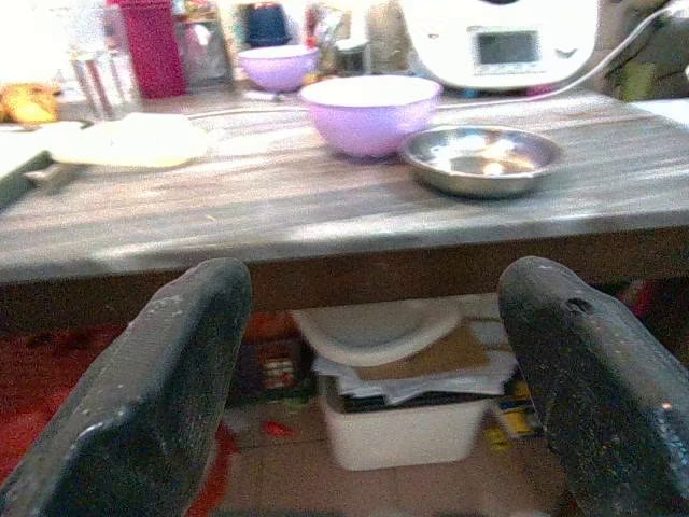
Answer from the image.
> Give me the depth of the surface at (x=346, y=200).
Looks like 363 mm.
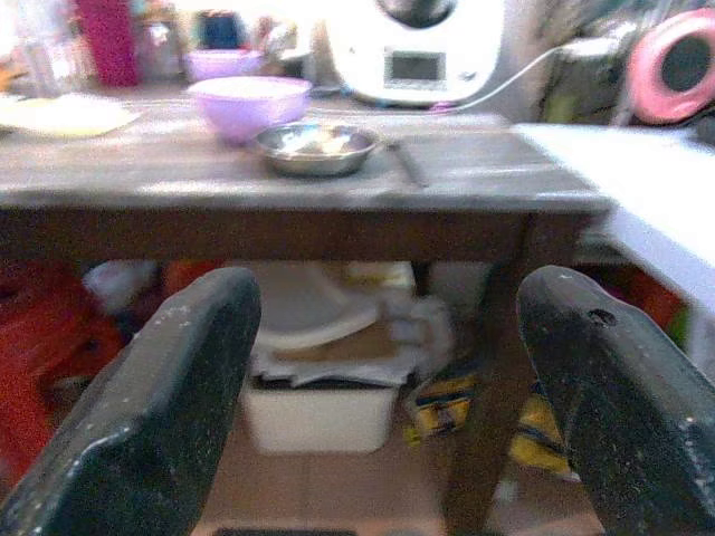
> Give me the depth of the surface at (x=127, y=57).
Looks like 845 mm.
